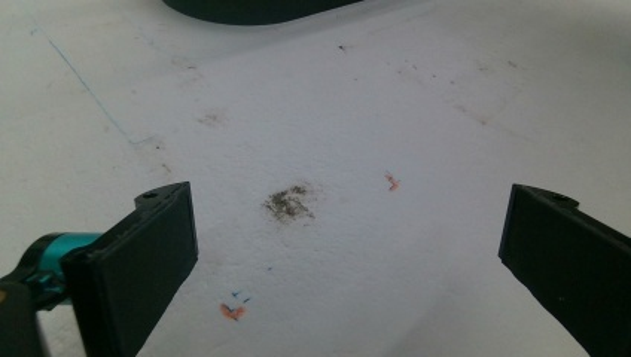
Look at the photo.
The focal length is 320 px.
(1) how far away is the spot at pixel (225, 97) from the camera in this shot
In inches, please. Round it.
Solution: 8
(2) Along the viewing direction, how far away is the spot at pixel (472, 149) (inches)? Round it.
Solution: 8
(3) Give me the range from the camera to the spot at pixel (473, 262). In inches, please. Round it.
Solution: 6
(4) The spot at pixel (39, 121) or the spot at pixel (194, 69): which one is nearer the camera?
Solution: spot at pixel (39, 121)
